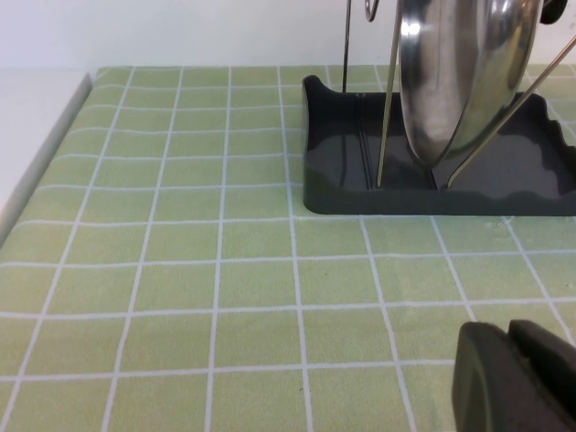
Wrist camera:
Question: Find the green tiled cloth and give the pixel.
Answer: (178,271)

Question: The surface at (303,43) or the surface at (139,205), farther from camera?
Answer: surface at (303,43)

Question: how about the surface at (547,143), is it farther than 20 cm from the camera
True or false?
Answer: True

